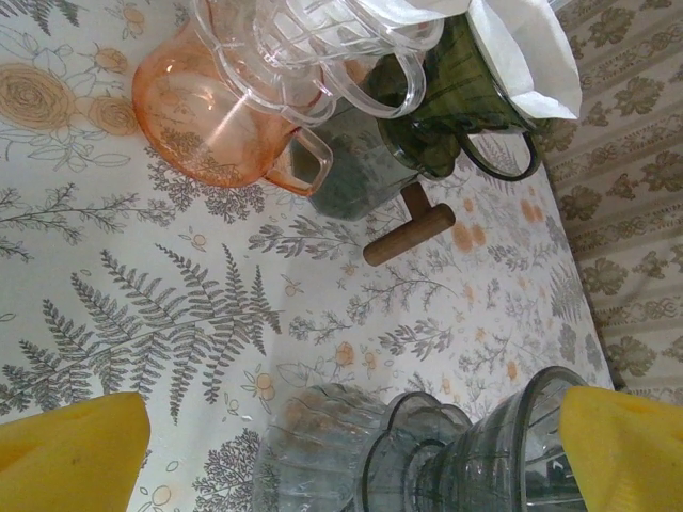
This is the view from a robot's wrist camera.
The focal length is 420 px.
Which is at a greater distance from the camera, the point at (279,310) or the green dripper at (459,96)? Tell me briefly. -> It would be the point at (279,310).
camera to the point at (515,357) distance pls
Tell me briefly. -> It's roughly 19.2 inches from the lens.
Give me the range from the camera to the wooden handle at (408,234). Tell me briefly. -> That's 12.2 inches.
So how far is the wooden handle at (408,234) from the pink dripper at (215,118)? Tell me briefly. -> Around 6.5 inches, point to point.
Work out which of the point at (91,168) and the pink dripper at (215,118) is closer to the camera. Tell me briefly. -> The point at (91,168), I think.
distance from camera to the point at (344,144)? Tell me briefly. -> I'd estimate 11.7 inches.
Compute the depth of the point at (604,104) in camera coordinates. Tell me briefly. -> It's 29.0 inches away.
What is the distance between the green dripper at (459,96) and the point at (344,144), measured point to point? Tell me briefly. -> About 3.5 inches.
